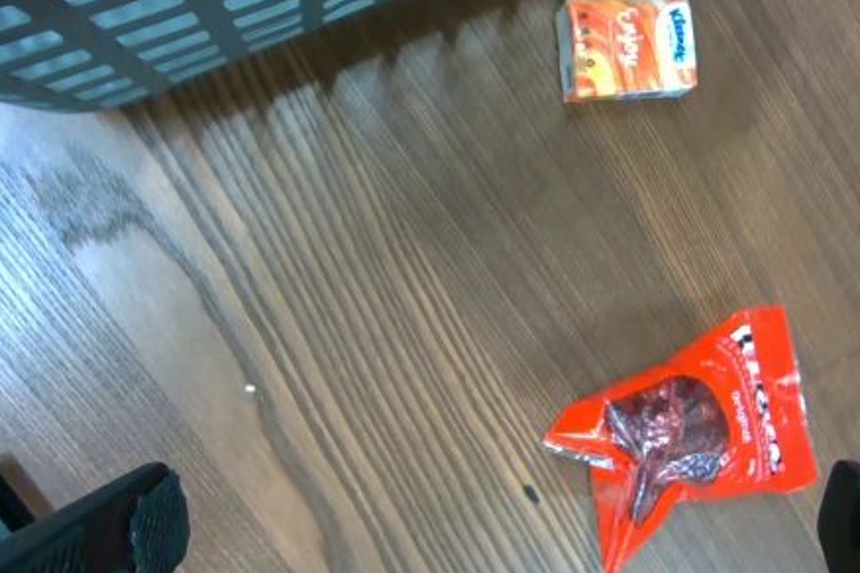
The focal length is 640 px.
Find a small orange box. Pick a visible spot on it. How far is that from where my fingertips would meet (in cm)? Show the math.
Where the fingertips would meet: pixel (497, 498), depth ≈ 9.5 cm
Small orange box: pixel (627, 36), depth ≈ 34.6 cm
Ahead = object depth − fingertip depth = 34.6 − 9.5 = 25.1 cm
Right of the fingertips ≈ 6.8 cm
Down from the fingertips ≈ -16.2 cm
Distance = √(ahead² + right² + down²) = √(25.1² + 6.8² + (-16.2)²) = 30.6 cm
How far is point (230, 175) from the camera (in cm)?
32.8
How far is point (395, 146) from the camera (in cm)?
34.7
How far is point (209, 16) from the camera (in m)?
0.221
